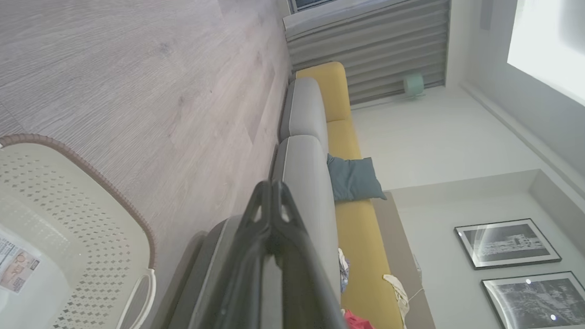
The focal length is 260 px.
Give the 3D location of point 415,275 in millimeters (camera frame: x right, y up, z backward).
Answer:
(843, -764, -1825)

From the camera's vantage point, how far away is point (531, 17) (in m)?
2.197

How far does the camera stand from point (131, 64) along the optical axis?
649 millimetres

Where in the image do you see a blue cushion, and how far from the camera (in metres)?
(354, 178), 2.138 metres

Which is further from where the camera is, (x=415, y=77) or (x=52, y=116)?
(x=415, y=77)

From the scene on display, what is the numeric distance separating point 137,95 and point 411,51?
384.2 cm

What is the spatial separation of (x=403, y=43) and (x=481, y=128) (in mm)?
1507

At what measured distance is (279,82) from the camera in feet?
8.383

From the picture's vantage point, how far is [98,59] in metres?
0.549

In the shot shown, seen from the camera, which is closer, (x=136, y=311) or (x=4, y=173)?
(x=4, y=173)

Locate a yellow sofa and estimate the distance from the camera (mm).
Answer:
(348, 134), 2882 mm

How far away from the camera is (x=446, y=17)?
327.3 centimetres

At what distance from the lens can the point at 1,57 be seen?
1.191 feet

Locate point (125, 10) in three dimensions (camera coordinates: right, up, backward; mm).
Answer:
(-452, 417, -650)

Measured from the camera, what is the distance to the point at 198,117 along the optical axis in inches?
37.30

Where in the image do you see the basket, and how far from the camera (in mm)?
[49, 197], 364 mm

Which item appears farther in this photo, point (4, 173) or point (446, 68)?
point (446, 68)

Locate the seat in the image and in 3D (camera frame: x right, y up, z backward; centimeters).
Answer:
(306, 176), at (8.1, -6.8, -156.6)

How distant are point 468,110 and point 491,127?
16.86 inches

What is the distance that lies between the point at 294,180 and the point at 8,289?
1286 mm

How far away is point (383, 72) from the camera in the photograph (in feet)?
12.554
